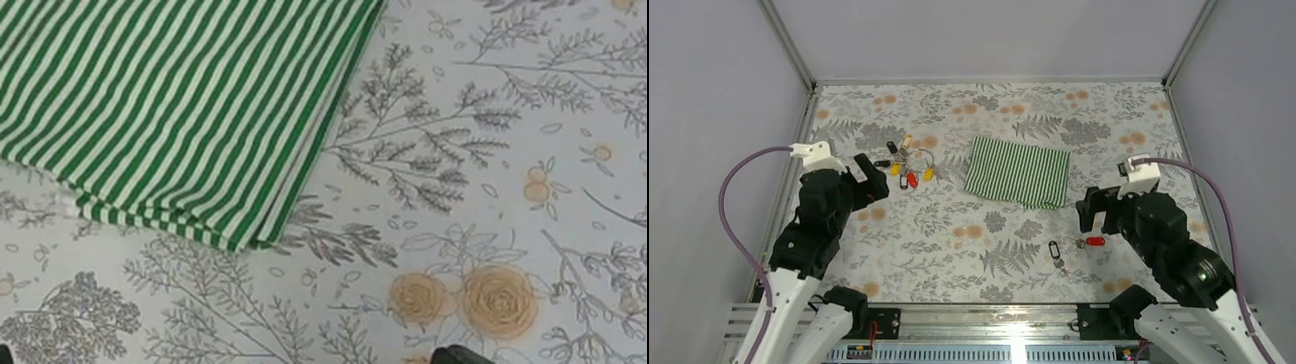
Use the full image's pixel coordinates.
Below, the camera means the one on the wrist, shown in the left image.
What is the remaining forward travel for the fingers to reach the floral table covering at (x=600, y=182)?
(A) 21 cm
(B) 31 cm
A
How far should you strafe to line up with the floral table covering at (x=600, y=182)?
(A) left: 20 cm
(B) right: 20 cm
B
gap between jaw tips and the striped cloth at (x=116, y=41)?
(A) 33 cm
(B) 19 cm
(C) 58 cm
A
